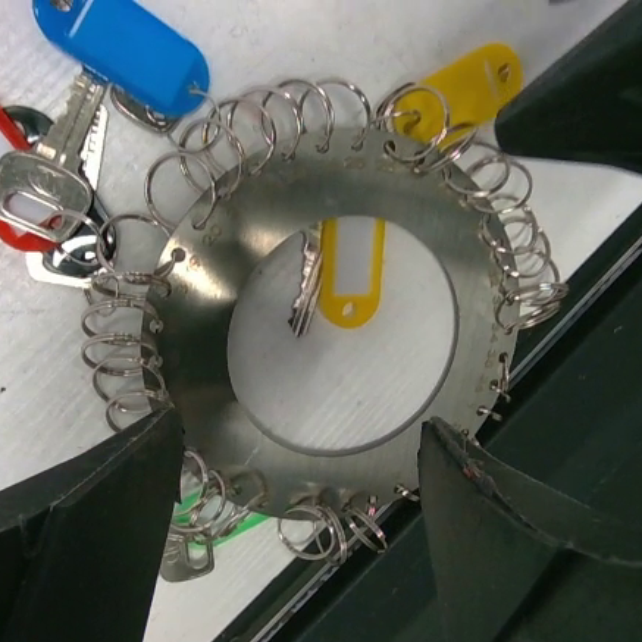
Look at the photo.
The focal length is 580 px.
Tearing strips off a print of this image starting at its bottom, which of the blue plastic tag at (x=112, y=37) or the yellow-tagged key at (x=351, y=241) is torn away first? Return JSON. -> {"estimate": "the yellow-tagged key"}
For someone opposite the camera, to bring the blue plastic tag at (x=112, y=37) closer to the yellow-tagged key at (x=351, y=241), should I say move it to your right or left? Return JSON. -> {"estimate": "left"}
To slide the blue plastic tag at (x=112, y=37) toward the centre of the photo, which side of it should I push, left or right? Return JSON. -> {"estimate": "left"}
